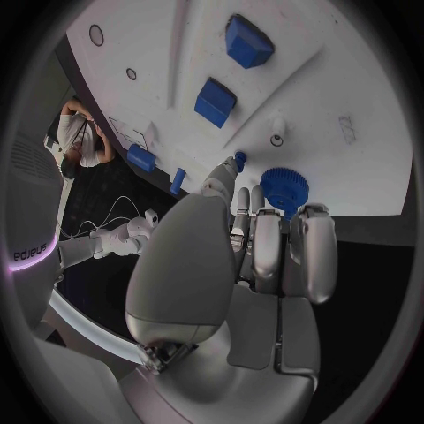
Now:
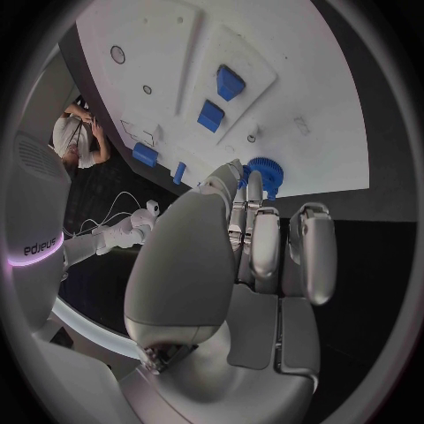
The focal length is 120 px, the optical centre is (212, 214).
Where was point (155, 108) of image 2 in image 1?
[145, 99]
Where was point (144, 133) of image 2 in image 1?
[135, 133]
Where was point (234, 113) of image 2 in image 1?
[251, 100]
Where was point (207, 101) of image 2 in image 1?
[210, 79]
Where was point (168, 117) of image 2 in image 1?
[161, 112]
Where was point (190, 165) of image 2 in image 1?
[190, 172]
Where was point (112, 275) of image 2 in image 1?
[112, 277]
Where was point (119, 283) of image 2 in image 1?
[119, 285]
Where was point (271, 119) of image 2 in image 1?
[306, 114]
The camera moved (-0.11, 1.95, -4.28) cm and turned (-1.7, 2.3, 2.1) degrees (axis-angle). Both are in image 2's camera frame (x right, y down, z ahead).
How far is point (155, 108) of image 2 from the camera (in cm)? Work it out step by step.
In image 1: (145, 99)
Lens distortion: too large to triangulate
Depth ~ 13.1 cm
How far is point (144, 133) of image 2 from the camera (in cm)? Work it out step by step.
In image 1: (135, 133)
Lens distortion: too large to triangulate
Depth ~ 16.8 cm
